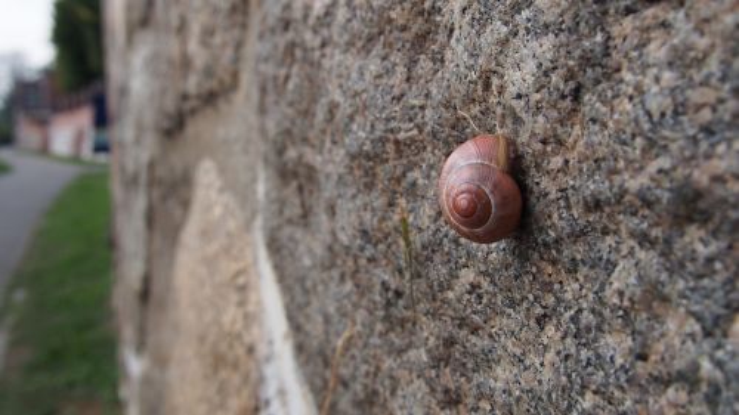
(1) Would a ruler show the brown snail shell at column 481, row 189 as wider than 3 centimeters? (yes/no)
Solution: No
(2) At what distance from the camera does the brown snail shell at column 481, row 189 appear?
Solution: Looks like 20.7 centimeters.
